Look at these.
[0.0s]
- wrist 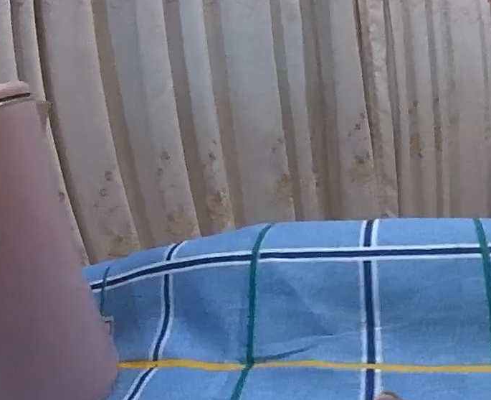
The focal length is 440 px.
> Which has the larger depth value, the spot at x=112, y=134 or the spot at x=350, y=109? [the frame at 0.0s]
spot at x=350, y=109
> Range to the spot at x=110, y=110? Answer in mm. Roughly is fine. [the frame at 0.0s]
919
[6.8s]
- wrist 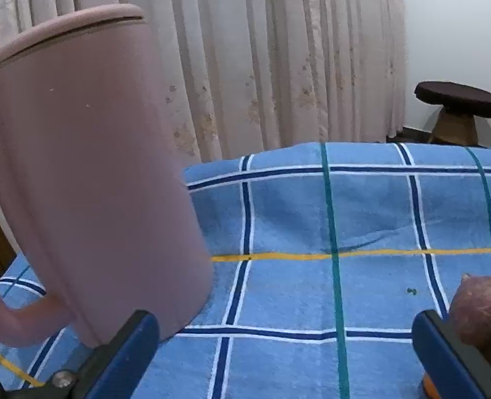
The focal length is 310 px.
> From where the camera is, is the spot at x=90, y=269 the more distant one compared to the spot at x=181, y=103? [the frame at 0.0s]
no
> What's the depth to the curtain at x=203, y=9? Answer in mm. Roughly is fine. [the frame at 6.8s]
895
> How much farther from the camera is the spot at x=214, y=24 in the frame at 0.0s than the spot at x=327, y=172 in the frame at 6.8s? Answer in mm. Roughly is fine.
819
